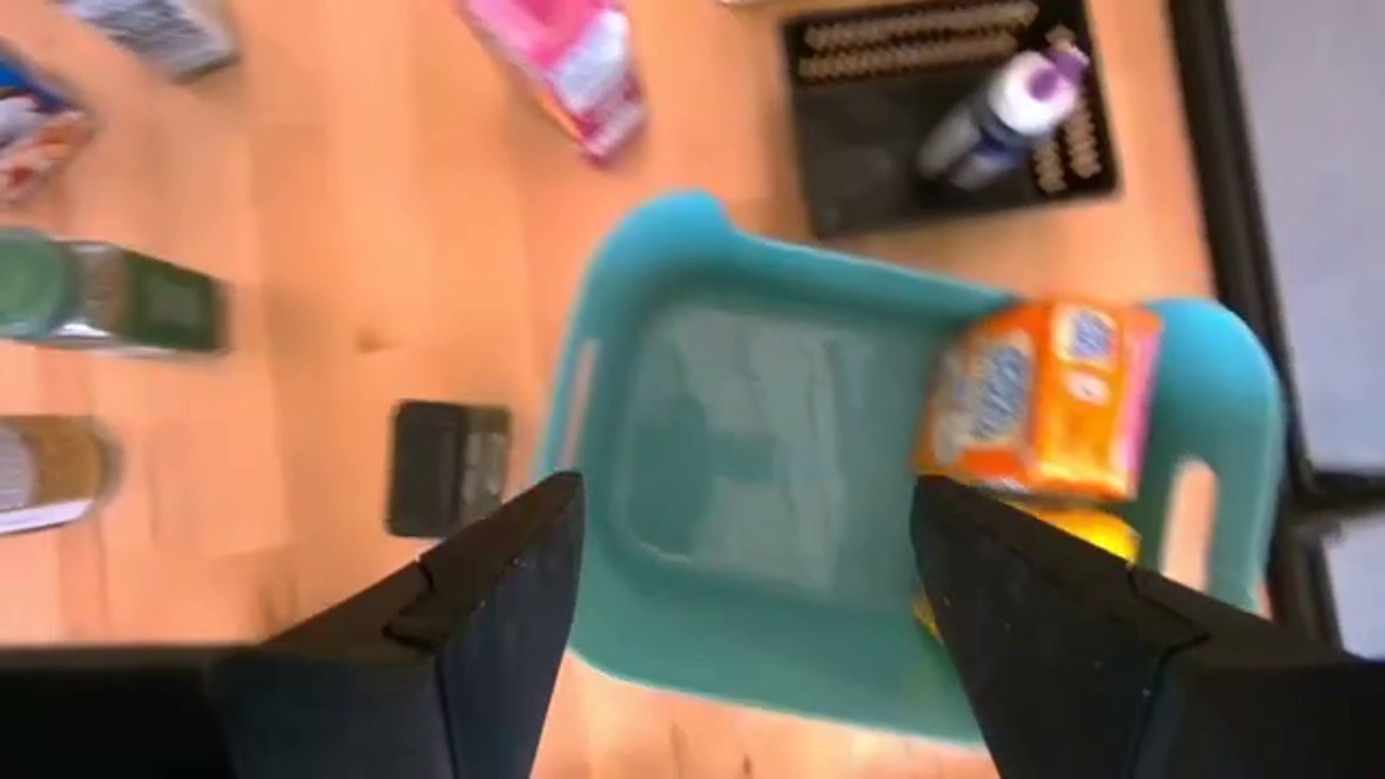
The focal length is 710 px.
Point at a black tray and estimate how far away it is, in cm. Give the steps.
Position in the image: (888, 63)
Edges: (796, 129), (1100, 83)
Apparent size = sqrt((1100 - 796)**2 + (129 - 83)**2) = 307 px
Physical size ~ 15.1 cm
Distance = focal length * physical size / apparent size = 710 * 15.1 / 307 = 34.9 cm
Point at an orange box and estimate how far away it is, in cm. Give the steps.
Position in the image: (1035, 414)
Edges: (1022, 494), (1051, 302)
Apparent size = sqrt((1051 - 1022)**2 + (494 - 302)**2) = 194 px
Physical size ~ 7.3 cm
Distance = focal length * physical size / apparent size = 710 * 7.3 / 194 = 26.7 cm
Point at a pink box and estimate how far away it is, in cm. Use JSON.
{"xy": [559, 40], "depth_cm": 26.1}
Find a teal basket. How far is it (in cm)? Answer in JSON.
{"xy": [752, 349], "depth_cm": 37.8}
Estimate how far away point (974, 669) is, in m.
0.088
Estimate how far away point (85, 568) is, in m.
0.363
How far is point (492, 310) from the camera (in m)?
0.377
